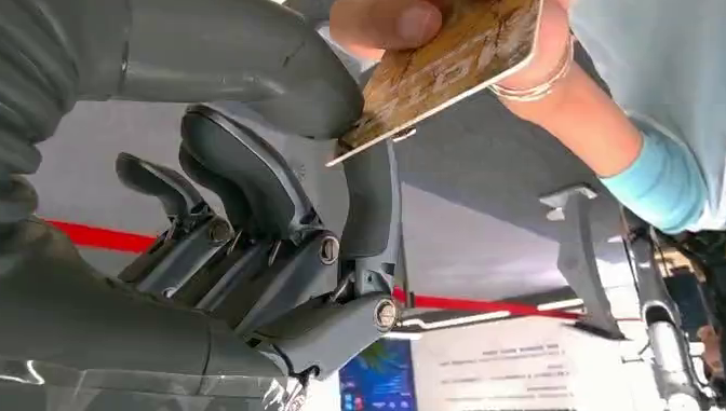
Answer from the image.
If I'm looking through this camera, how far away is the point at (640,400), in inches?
154.9
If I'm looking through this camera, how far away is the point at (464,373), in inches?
190.7
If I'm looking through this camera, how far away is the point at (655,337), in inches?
52.2
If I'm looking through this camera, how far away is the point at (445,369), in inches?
195.6
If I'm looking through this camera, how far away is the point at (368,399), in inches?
205.9
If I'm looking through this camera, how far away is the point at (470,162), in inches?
90.6
